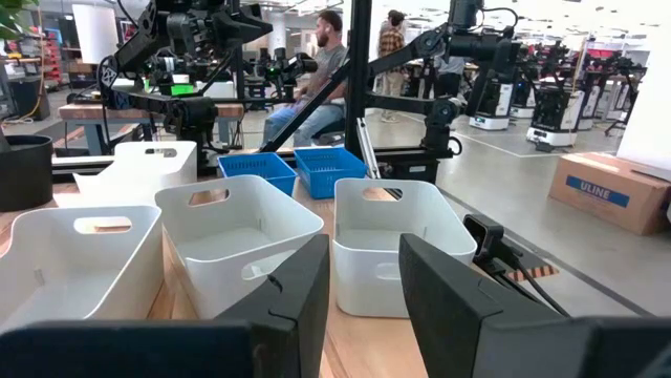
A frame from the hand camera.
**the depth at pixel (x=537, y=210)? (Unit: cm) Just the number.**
274.9

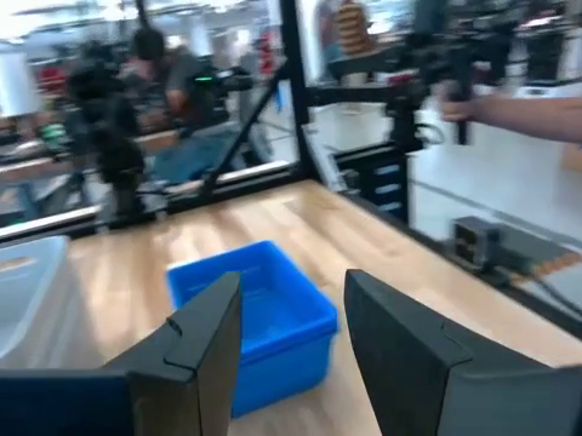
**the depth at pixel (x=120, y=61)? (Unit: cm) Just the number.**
56.3

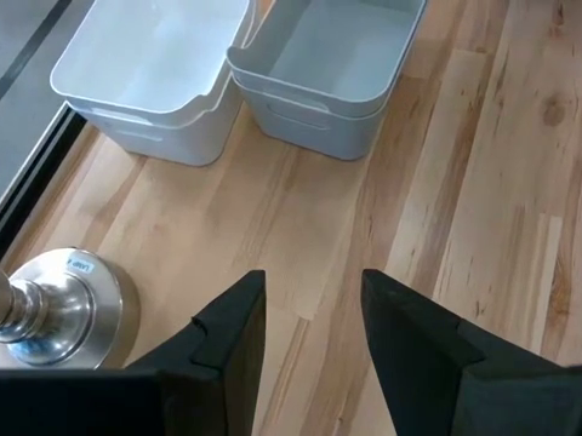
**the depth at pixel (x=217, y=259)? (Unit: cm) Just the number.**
36.7

